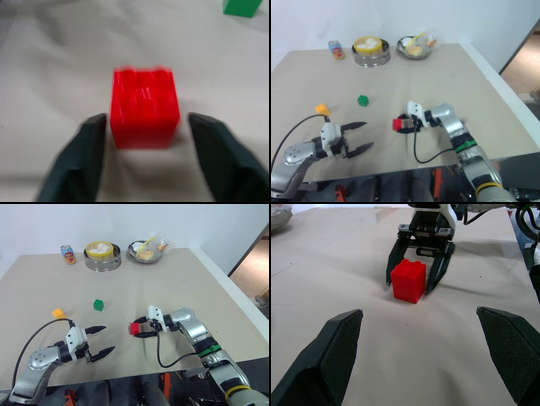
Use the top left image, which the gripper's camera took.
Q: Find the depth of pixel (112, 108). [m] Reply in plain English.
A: Pixel (112, 108) lies at roughly 0.087 m from the camera.
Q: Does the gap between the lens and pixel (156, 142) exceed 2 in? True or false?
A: true
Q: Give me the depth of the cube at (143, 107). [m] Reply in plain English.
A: The depth of the cube at (143, 107) is 0.087 m.
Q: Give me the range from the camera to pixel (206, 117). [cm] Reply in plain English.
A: Pixel (206, 117) sits 9.0 cm from the camera.
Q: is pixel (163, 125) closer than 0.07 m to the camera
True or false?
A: false
